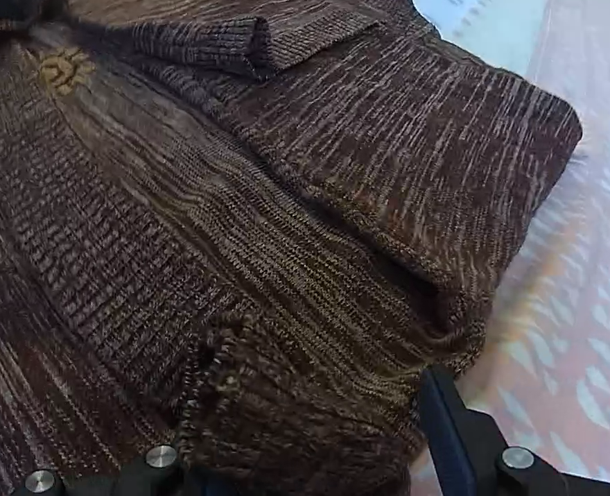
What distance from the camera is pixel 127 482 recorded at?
0.214ft

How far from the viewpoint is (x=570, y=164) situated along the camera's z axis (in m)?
0.212

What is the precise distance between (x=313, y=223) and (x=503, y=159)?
101mm

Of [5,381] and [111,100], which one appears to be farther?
[111,100]

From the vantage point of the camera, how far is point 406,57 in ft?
0.741

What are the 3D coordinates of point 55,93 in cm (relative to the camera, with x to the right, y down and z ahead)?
(-12.4, -7.7, 17.6)

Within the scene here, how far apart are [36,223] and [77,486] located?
0.338 ft

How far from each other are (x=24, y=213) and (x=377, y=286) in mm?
133

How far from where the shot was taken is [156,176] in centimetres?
15.4

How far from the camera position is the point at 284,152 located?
167 millimetres

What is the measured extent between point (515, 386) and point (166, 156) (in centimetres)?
15.6

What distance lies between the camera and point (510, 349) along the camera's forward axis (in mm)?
136

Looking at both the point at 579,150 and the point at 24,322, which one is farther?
the point at 579,150

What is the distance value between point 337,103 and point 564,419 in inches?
6.52

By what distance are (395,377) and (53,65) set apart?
0.225m

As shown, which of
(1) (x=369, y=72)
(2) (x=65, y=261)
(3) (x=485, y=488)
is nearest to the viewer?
(3) (x=485, y=488)

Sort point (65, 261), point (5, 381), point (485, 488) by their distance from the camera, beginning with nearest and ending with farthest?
point (485, 488) < point (5, 381) < point (65, 261)

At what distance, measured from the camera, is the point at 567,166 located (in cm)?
20.9

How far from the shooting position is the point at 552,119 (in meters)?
0.205

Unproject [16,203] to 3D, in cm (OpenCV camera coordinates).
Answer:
(-11.3, -1.8, 13.8)

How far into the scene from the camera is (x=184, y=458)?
74 mm

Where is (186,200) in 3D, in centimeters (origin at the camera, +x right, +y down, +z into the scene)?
(-4.3, -1.7, 14.9)
